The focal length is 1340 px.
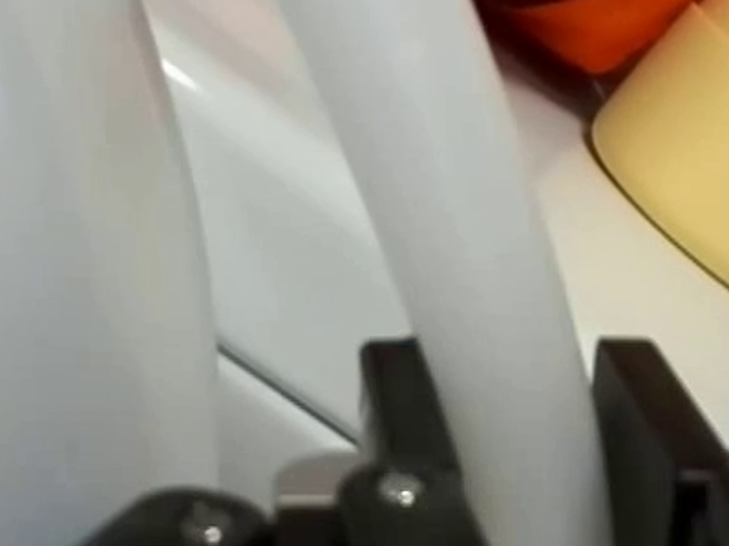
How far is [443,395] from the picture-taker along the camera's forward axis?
0.15m

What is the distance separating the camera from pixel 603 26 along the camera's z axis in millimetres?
381

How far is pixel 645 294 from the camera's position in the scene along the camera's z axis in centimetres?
33.3

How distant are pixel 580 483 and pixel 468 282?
1.09 inches

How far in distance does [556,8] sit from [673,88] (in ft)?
0.14

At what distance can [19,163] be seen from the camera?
5.06 inches

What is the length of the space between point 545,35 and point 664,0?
0.04 metres

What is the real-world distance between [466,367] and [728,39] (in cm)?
23.5

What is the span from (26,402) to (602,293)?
0.21 meters

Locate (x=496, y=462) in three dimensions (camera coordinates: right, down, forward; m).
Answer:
(0.014, 0.021, 0.151)

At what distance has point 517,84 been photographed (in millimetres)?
407

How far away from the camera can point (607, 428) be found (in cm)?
16.1

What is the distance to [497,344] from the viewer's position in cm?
14.8

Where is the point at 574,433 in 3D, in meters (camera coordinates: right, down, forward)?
(0.023, 0.018, 0.153)

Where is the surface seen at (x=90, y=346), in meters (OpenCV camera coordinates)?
(-0.028, 0.007, 0.134)

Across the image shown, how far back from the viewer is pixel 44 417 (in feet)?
0.43

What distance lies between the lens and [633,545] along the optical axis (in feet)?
0.50
